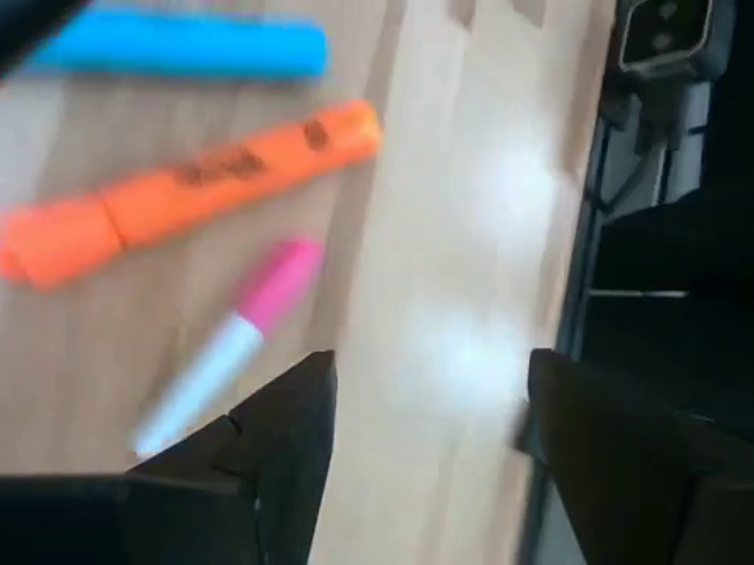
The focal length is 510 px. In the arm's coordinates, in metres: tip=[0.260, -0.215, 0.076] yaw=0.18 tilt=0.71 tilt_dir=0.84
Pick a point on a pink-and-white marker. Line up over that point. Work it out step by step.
Pink-and-white marker: pixel (223, 349)
Going straight down, the gripper lands at: (268, 351)
Error right in the image ≈ -0.020 m
Error up in the image ≈ 0.002 m
Image right, in the arm's axes = (cos(yaw), sin(yaw)) = (cos(0.18), sin(0.18)) = (0.984, 0.179)
Image up, in the arm's axes = (-sin(yaw), cos(yaw)) = (-0.179, 0.984)
Move = error right × image right + error up × image up = -0.020 × (0.984, 0.179) + 0.002 × (-0.179, 0.984) = (-0.020, -0.002) m
Target = tip + move = (0.260, -0.215) + (-0.020, -0.002) = (0.240, -0.217) m
Distance to move = √((-0.020)² + (-0.002)²) = 0.02010 m
Lined up before moving (within 0.02 m)? 0.02010 ≥ 0.02, so no
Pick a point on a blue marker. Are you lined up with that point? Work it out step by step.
Blue marker: pixel (176, 49)
Going straight down, the gripper lands at: (268, 351)
Error right in the image ≈ -0.042 m
Error up in the image ≈ 0.092 m
Image right, in the arm's axes = (cos(yaw), sin(yaw)) = (cos(0.18), sin(0.18)) = (0.984, 0.179)
Image up, in the arm's axes = (-sin(yaw), cos(yaw)) = (-0.179, 0.984)
Move = error right × image right + error up × image up = -0.042 × (0.984, 0.179) + 0.092 × (-0.179, 0.984) = (-0.058, 0.083) m
Target = tip + move = (0.260, -0.215) + (-0.058, 0.083) = (0.202, -0.132) m
Distance to move = √((-0.058)² + 0.083²) = 0.101 m
Lined up (within 0.02 m)? 0.101 ≥ 0.02, so no
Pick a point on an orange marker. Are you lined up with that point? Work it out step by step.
Orange marker: pixel (186, 189)
Going straight down, the gripper lands at: (268, 351)
Error right in the image ≈ -0.036 m
Error up in the image ≈ 0.054 m
Image right, in the arm's axes = (cos(yaw), sin(yaw)) = (cos(0.18), sin(0.18)) = (0.984, 0.179)
Image up, in the arm's axes = (-sin(yaw), cos(yaw)) = (-0.179, 0.984)
Move = error right × image right + error up × image up = -0.036 × (0.984, 0.179) + 0.054 × (-0.179, 0.984) = (-0.045, 0.047) m
Target = tip + move = (0.260, -0.215) + (-0.045, 0.047) = (0.215, -0.168) m
Distance to move = √((-0.045)² + 0.047²) = 0.065 m
Lined up (within 0.02 m)? 0.065 ≥ 0.02, so no
